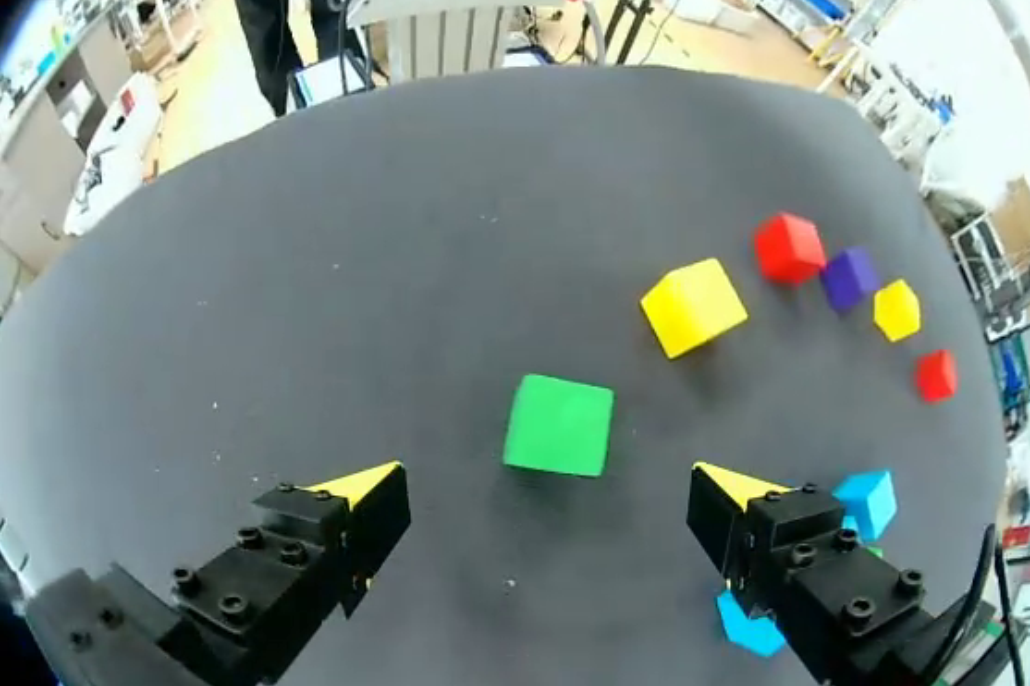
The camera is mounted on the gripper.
Operator: What width must the gripper clear to close on the small green cube near (x=557, y=433), in cm? Just the number.
Robot: 3.2
Operator: nearer the camera? the red cube near (x=786, y=243) or the yellow cube near (x=692, y=304)
Robot: yellow cube
